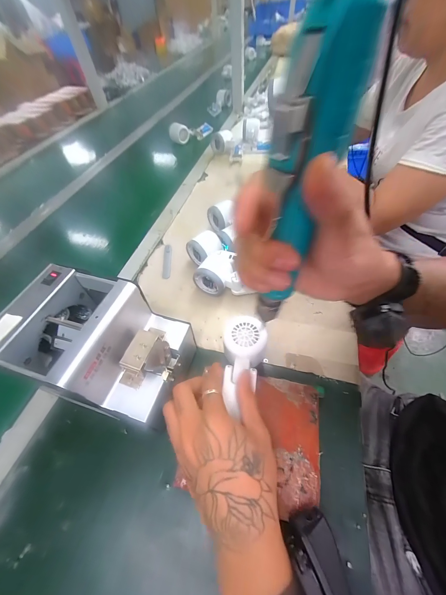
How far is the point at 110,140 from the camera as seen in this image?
55.54 inches

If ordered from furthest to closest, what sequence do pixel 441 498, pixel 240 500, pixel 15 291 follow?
pixel 15 291
pixel 441 498
pixel 240 500

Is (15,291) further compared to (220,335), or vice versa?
(15,291)

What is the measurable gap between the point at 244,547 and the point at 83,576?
0.621 feet

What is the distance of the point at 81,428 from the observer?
0.305m

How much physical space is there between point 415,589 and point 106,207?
64.49 inches

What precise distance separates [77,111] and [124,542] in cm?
151.3

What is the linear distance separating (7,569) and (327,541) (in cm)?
31.2

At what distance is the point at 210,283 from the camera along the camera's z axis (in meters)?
0.410

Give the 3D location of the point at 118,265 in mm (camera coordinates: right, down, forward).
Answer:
(-698, -217, 1589)

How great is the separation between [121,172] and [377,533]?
151.4cm

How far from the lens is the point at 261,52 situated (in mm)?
1592

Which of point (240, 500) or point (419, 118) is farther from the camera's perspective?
point (419, 118)

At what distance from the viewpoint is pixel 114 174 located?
122.5 centimetres

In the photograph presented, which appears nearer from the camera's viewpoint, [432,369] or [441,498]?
[441,498]

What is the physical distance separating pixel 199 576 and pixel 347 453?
19.7 centimetres

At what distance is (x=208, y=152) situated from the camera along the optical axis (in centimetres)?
77.5

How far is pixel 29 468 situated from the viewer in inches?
11.17

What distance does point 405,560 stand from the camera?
30.2cm

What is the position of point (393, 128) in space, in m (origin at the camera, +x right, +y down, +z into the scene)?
(0.378, -0.372, 0.524)

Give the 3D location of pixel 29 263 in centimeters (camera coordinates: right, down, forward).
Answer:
(-104.7, -18.6, 128.3)

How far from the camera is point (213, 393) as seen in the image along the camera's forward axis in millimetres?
233

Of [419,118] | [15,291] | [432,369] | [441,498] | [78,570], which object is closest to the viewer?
[78,570]
